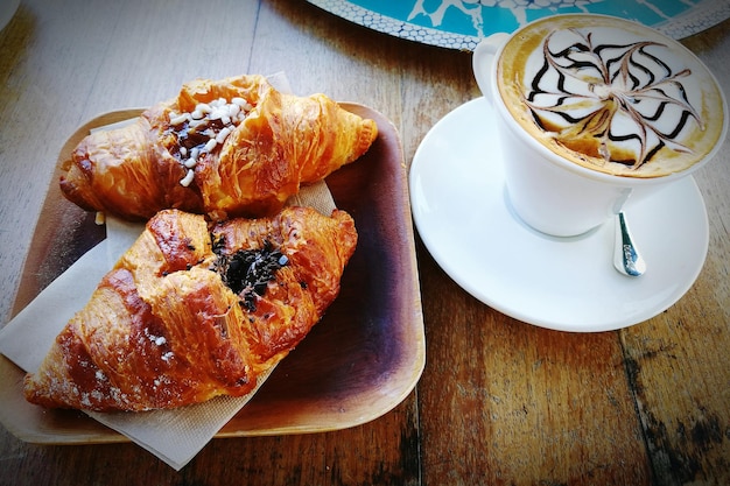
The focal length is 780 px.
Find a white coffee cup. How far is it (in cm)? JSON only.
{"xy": [604, 114], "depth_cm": 34.7}
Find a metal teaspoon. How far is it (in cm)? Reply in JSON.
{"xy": [626, 249], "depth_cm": 38.0}
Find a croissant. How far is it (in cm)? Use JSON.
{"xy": [197, 310], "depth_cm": 32.5}
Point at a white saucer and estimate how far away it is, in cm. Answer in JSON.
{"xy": [538, 256], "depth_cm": 38.7}
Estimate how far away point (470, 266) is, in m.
0.377
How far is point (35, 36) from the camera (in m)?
0.507
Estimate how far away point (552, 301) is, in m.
0.366
